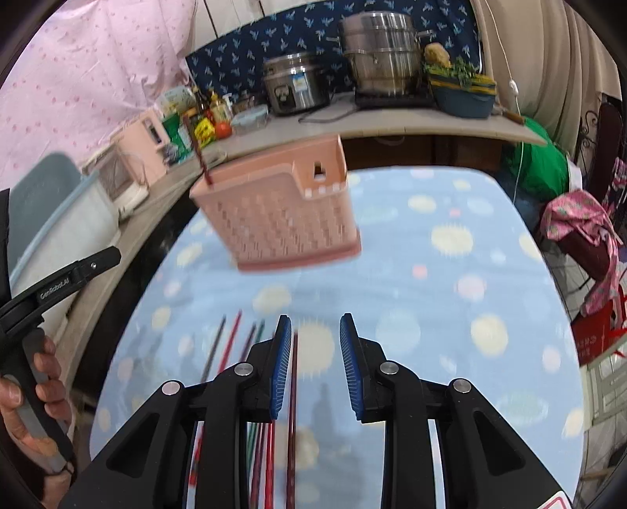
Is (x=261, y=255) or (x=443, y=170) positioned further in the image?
(x=443, y=170)

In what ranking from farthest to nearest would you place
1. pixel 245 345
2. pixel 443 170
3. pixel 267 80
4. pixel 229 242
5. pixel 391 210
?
1. pixel 267 80
2. pixel 443 170
3. pixel 391 210
4. pixel 229 242
5. pixel 245 345

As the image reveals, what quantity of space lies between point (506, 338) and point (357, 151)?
0.677 m

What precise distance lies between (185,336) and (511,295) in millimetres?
433

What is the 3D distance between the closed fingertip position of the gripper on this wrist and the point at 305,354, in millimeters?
133

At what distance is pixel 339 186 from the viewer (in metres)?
0.252

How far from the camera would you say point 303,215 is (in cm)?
27.4

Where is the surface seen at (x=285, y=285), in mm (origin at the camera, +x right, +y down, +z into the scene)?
(-39, 29, 318)

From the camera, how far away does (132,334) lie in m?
0.325

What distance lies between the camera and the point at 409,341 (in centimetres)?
22.5

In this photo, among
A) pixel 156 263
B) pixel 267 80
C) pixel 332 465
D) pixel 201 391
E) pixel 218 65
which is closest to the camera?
pixel 201 391

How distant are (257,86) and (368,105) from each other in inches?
26.95

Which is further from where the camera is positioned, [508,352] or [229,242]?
[229,242]

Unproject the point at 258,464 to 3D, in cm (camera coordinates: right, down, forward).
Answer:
(-5.6, 19.7, 17.2)

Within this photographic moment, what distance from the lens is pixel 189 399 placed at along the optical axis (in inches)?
2.55

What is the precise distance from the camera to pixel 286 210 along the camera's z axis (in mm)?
267

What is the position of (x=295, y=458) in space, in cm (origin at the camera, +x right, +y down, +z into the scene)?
(-1.9, 18.3, 17.3)

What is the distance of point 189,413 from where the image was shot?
0.199 feet

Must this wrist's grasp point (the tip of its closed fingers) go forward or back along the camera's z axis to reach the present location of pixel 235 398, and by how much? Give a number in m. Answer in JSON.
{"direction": "back", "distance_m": 0.067}

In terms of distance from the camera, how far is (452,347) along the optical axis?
20.6 cm

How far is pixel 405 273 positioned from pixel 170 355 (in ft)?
1.109

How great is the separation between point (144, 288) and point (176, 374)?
22.14 inches

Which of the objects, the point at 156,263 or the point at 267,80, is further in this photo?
the point at 267,80

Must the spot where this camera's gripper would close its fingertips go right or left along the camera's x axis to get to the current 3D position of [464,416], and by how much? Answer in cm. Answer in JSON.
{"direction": "right", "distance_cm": 4.2}

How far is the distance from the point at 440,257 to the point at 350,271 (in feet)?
0.391

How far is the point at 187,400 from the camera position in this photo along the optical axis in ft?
0.208

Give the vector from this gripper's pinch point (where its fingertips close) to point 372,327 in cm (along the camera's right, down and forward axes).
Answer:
(5.9, 3.2, 11.8)
